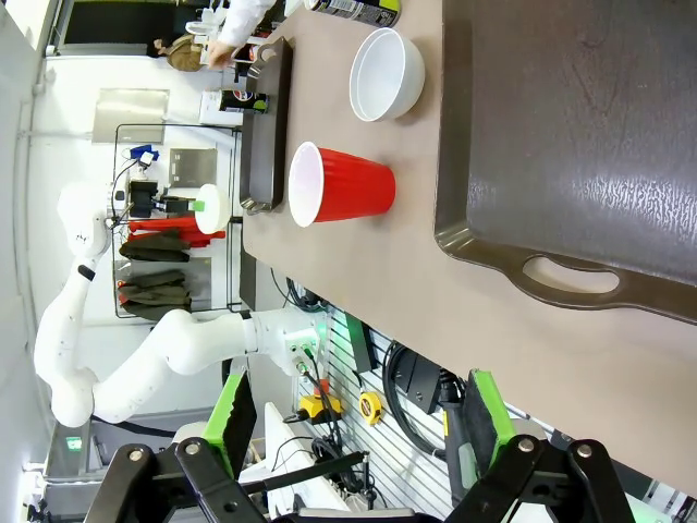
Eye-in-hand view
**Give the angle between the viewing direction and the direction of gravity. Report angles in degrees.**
61

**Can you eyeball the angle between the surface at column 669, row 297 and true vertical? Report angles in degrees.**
33

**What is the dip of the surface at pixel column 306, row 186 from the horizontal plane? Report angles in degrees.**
6

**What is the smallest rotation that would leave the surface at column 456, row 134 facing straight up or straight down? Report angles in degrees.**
65

